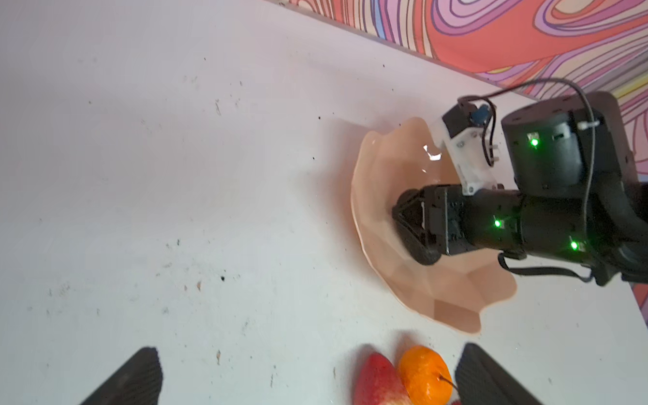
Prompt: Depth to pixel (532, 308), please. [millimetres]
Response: Approximately 526 millimetres

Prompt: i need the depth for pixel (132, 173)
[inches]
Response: Approximately 12.5 inches

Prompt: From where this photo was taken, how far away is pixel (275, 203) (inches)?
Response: Approximately 15.0 inches

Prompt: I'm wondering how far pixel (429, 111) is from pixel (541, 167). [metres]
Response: Approximately 0.343 metres

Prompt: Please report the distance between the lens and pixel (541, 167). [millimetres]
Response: Approximately 261 millimetres

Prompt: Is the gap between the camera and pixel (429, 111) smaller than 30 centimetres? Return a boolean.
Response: False

